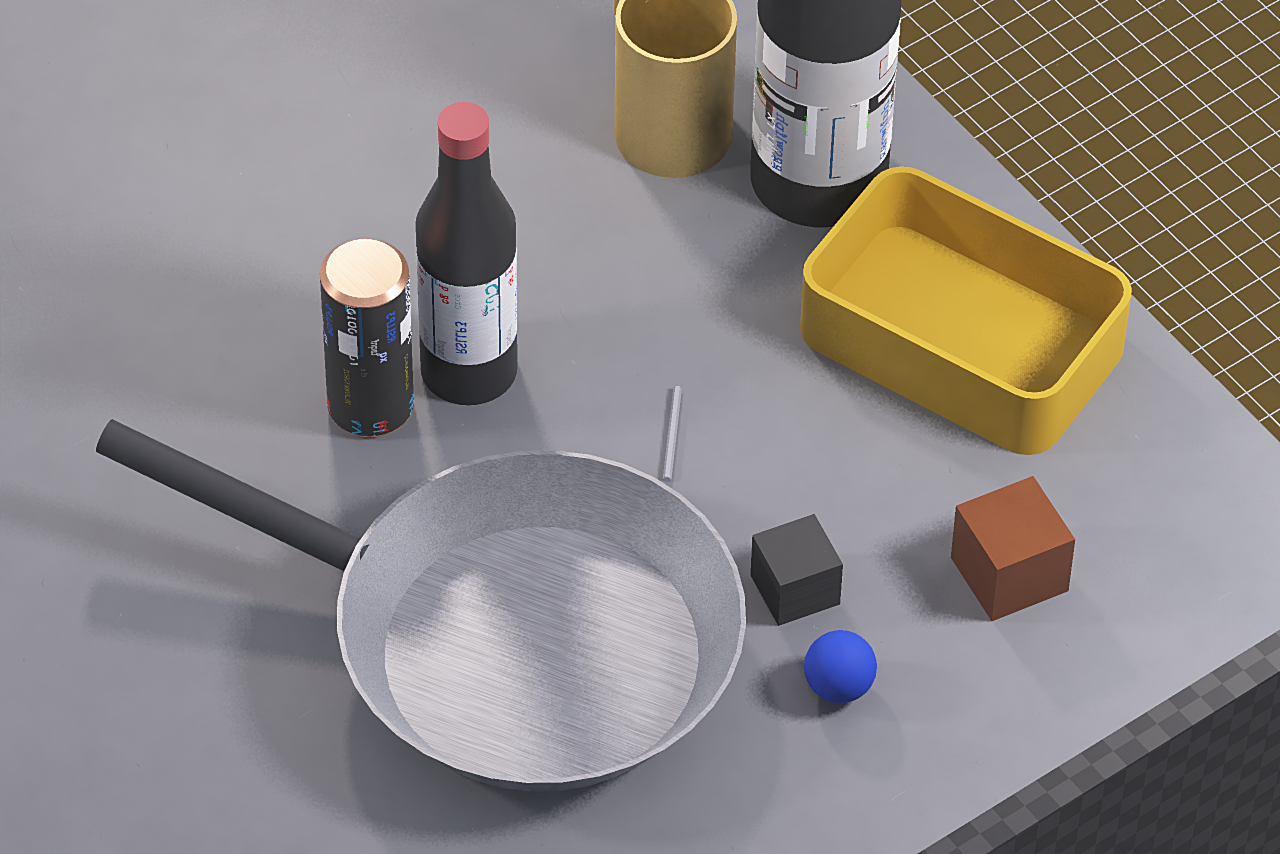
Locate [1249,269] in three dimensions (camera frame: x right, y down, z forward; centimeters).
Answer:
(50.0, -12.9, 424.9)

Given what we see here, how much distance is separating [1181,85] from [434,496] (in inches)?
56.68

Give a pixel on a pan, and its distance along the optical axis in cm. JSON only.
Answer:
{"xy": [514, 608], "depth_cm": 308.6}

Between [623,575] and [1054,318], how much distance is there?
335 millimetres

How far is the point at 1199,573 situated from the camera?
3113 millimetres

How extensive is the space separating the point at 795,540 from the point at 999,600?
126mm

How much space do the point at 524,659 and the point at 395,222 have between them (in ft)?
1.150

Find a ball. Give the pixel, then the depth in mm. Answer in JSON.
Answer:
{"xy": [840, 666], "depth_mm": 3020}

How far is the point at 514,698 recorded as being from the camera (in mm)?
3046

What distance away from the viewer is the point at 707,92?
3.243 meters

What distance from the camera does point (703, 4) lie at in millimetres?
3271

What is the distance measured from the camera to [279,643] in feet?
10.084

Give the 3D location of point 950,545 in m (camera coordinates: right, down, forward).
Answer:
(0.187, 0.071, 3.124)

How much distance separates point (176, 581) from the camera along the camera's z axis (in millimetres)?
3100

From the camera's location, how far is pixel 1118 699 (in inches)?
120.31

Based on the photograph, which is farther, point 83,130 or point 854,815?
point 83,130

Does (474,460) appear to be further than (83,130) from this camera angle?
No

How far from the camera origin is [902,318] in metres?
3.227
